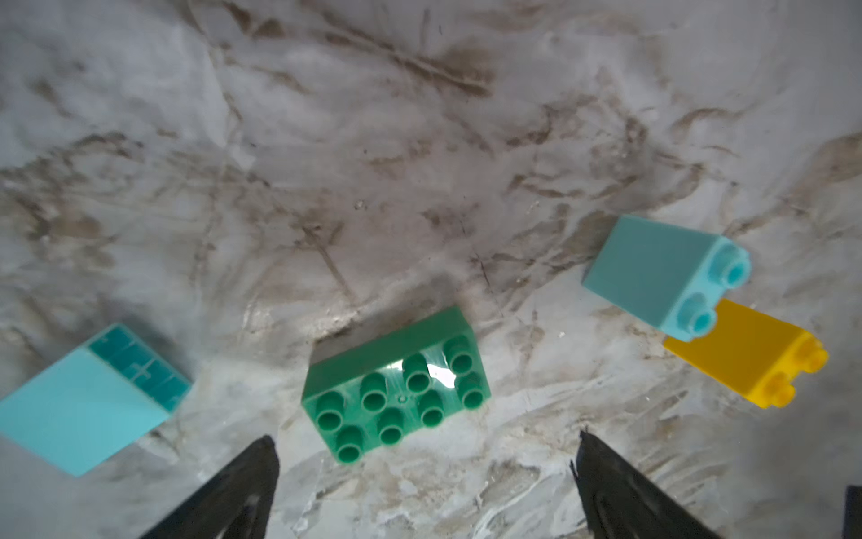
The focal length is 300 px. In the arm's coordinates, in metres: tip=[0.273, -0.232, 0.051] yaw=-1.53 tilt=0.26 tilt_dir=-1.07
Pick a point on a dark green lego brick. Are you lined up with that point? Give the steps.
Dark green lego brick: pixel (384, 390)
Spot straight below the gripper: (413, 405)
Offset right in the picture ≈ -0.011 m
Offset up in the picture ≈ 0.009 m
Picture right, in the arm's axes = (cos(yaw), sin(yaw)) = (cos(-1.53), sin(-1.53)) = (0.041, -0.999)
Picture up, in the arm's axes = (-sin(yaw), cos(yaw)) = (0.999, 0.041)
Move = offset right × picture right + offset up × picture up = -0.011 × (0.041, -0.999) + 0.009 × (0.999, 0.041) = (0.009, 0.011) m
Target = tip + move = (0.273, -0.232) + (0.009, 0.011) = (0.282, -0.221) m
Length of the move = √(0.009² + 0.011²) = 0.014 m
Lined up (within 0.02 m)? 0.014 < 0.02, so yes
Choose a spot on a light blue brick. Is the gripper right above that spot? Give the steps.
Light blue brick: pixel (666, 270)
Spot straight below the gripper: (413, 405)
Offset right in the picture ≈ 0.087 m
Offset up in the picture ≈ 0.046 m
Picture right, in the arm's axes = (cos(yaw), sin(yaw)) = (cos(-1.53), sin(-1.53)) = (0.041, -0.999)
Picture up, in the arm's axes = (-sin(yaw), cos(yaw)) = (0.999, 0.041)
Move = offset right × picture right + offset up × picture up = 0.087 × (0.041, -0.999) + 0.046 × (0.999, 0.041) = (0.050, -0.085) m
Target = tip + move = (0.273, -0.232) + (0.050, -0.085) = (0.323, -0.317) m
Length of the move = √(0.050² + (-0.085)²) = 0.099 m
Lined up (within 0.02 m)? 0.099 ≥ 0.02, so no
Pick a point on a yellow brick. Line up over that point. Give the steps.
Yellow brick: pixel (755, 351)
Spot straight below the gripper: (413, 405)
Offset right in the picture ≈ 0.142 m
Offset up in the picture ≈ 0.010 m
Picture right, in the arm's axes = (cos(yaw), sin(yaw)) = (cos(-1.53), sin(-1.53)) = (0.041, -0.999)
Picture up, in the arm's axes = (-sin(yaw), cos(yaw)) = (0.999, 0.041)
Move = offset right × picture right + offset up × picture up = 0.142 × (0.041, -0.999) + 0.010 × (0.999, 0.041) = (0.016, -0.141) m
Target = tip + move = (0.273, -0.232) + (0.016, -0.141) = (0.289, -0.373) m
Length of the move = √(0.016² + (-0.141)²) = 0.142 m
Lined up before moving (within 0.02 m)? 0.142 ≥ 0.02, so no
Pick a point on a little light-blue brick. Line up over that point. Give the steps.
Little light-blue brick: pixel (112, 390)
Spot straight below the gripper: (413, 405)
Offset right in the picture ≈ -0.095 m
Offset up in the picture ≈ 0.017 m
Picture right, in the arm's axes = (cos(yaw), sin(yaw)) = (cos(-1.53), sin(-1.53)) = (0.041, -0.999)
Picture up, in the arm's axes = (-sin(yaw), cos(yaw)) = (0.999, 0.041)
Move = offset right × picture right + offset up × picture up = -0.095 × (0.041, -0.999) + 0.017 × (0.999, 0.041) = (0.013, 0.096) m
Target = tip + move = (0.273, -0.232) + (0.013, 0.096) = (0.286, -0.136) m
Length of the move = √(0.013² + 0.096²) = 0.097 m
Lined up before moving (within 0.02 m)? 0.097 ≥ 0.02, so no
